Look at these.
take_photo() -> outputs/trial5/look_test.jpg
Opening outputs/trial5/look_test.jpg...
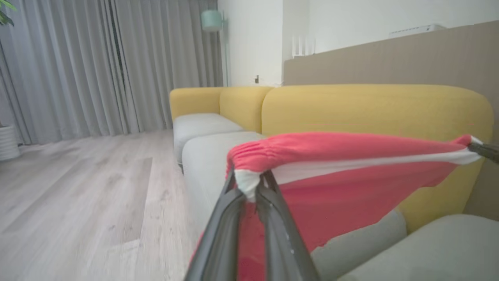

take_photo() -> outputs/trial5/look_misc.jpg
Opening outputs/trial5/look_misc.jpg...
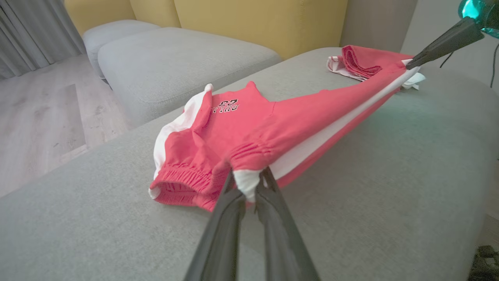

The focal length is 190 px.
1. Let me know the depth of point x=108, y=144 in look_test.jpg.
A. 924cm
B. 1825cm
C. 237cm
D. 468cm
C
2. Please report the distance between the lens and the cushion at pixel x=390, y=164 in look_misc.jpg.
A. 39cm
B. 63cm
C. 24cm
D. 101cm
C
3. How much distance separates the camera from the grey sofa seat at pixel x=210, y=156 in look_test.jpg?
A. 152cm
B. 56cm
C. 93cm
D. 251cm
C
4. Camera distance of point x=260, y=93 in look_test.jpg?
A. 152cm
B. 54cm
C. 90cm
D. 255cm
A
